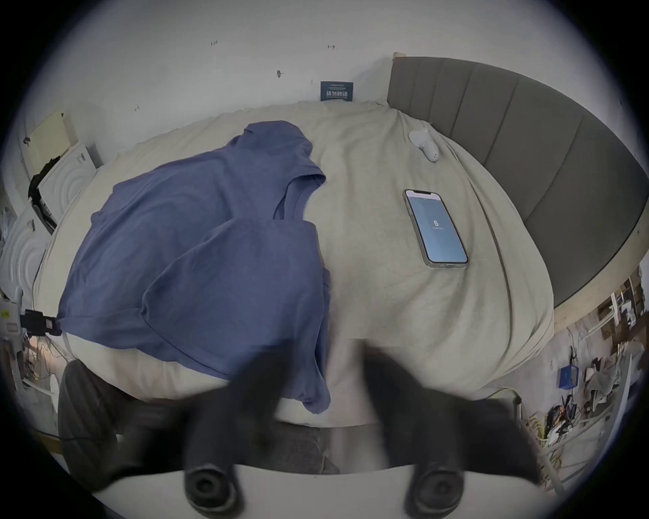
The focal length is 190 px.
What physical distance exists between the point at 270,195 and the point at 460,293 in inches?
11.37

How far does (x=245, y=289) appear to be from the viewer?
0.684 ft

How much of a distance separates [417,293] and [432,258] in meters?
0.053

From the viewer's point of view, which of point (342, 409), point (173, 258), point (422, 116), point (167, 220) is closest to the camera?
point (342, 409)

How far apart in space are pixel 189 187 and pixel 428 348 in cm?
44.5

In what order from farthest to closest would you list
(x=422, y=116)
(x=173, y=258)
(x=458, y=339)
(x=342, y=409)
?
(x=422, y=116)
(x=173, y=258)
(x=458, y=339)
(x=342, y=409)

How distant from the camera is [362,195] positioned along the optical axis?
27.7 centimetres

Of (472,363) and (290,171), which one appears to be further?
(290,171)

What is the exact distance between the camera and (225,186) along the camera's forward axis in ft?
0.932

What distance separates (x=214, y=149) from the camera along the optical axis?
389mm

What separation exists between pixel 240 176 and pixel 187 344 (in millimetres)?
277

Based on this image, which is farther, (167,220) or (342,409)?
(167,220)

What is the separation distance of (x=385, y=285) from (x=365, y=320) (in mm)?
45

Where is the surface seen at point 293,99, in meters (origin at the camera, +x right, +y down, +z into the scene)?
(-0.170, -0.874, 0.801)

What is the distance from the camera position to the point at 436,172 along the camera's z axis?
0.327 metres

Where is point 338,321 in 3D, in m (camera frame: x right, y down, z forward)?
(0.013, 0.058, 0.177)

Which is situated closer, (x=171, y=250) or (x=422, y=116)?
(x=171, y=250)

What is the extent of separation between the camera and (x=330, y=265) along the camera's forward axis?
8.31 inches

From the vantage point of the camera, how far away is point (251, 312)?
19.7 centimetres

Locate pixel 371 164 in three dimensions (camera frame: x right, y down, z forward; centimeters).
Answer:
(8.9, -18.1, 32.7)

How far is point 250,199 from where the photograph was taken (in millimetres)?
268

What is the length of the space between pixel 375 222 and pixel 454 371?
20.2 centimetres

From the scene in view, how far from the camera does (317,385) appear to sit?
0.511 feet
